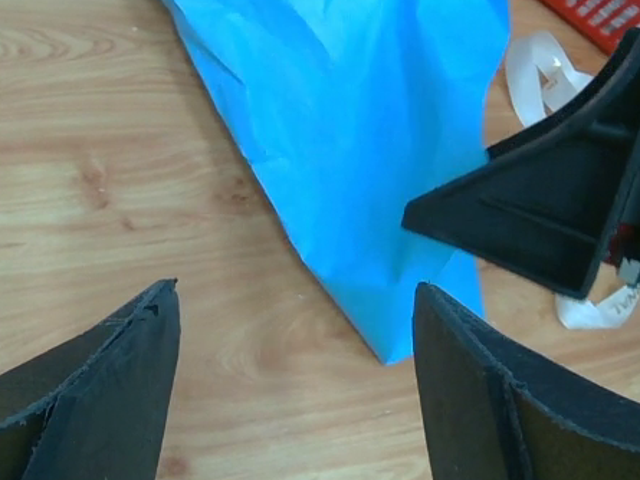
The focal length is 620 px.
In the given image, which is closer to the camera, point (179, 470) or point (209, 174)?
point (179, 470)

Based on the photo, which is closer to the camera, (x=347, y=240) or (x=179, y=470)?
(x=179, y=470)

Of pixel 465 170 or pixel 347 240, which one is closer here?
pixel 465 170

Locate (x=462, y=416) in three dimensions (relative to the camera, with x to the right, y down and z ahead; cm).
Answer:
(2.4, 2.9, 10.6)

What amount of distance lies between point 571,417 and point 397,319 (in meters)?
0.308

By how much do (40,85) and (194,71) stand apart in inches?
3.88

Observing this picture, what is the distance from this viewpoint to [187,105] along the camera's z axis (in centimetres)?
40.5

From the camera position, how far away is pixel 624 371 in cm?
47.8

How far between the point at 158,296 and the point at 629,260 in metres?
0.188

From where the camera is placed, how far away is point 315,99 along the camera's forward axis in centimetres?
37.7

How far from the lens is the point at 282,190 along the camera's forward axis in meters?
0.379

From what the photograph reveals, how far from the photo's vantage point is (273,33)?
37.4 centimetres

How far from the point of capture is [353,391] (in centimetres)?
39.2

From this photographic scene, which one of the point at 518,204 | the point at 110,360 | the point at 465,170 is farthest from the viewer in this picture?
the point at 465,170

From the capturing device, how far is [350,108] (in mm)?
376

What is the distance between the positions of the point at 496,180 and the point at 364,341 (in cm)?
18.3

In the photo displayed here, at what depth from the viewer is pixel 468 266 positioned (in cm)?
41.9

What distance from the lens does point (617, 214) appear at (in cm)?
22.2

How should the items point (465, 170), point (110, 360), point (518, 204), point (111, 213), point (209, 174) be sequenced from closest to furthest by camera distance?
point (110, 360)
point (518, 204)
point (465, 170)
point (111, 213)
point (209, 174)

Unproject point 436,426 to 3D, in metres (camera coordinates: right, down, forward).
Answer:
(0.023, 0.036, 0.123)

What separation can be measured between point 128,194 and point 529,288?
0.965 ft

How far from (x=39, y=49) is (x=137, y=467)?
0.344m

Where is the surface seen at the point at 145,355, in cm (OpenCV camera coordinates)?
(-3.2, 2.1, 11.4)
